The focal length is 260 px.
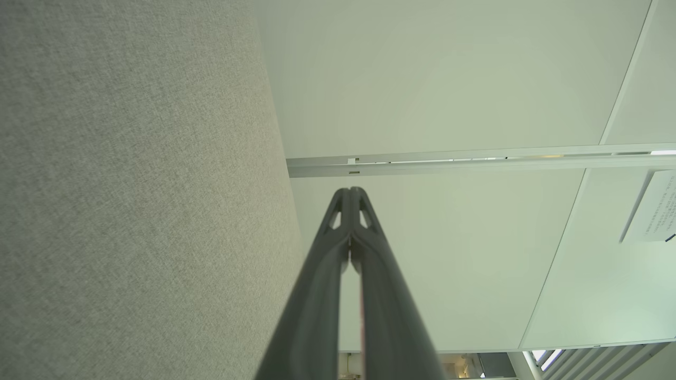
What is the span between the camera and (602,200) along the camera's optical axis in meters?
0.671

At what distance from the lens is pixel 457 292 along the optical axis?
32.24 inches

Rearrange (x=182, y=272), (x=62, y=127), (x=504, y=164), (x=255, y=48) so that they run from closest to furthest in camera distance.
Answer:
(x=62, y=127)
(x=182, y=272)
(x=255, y=48)
(x=504, y=164)

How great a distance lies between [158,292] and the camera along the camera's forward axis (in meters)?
0.178

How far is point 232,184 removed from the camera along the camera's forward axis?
0.268m

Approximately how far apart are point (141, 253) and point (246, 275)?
142 millimetres

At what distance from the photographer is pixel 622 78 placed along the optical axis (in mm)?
525

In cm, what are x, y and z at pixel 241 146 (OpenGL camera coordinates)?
(-10.8, 4.0, -29.1)

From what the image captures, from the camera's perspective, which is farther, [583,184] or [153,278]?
[583,184]

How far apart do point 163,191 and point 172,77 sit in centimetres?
8.6

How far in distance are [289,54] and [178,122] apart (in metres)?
0.478

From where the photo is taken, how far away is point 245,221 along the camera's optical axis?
0.959ft

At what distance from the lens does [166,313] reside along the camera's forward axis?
184 mm

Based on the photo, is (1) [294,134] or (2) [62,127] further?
(1) [294,134]

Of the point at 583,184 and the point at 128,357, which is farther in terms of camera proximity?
the point at 583,184

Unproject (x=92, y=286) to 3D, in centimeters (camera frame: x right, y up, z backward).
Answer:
(-13.6, -5.8, -13.7)

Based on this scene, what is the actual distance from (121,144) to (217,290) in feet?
0.504

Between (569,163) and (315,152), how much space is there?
64.9 cm

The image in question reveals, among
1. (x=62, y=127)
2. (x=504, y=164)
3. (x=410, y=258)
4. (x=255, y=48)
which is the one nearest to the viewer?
(x=62, y=127)

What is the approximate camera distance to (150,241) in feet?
0.565

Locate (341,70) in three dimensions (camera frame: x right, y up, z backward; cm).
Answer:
(1.1, 25.1, -57.8)

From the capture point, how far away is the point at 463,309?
33.44 inches

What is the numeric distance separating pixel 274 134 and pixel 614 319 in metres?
1.267
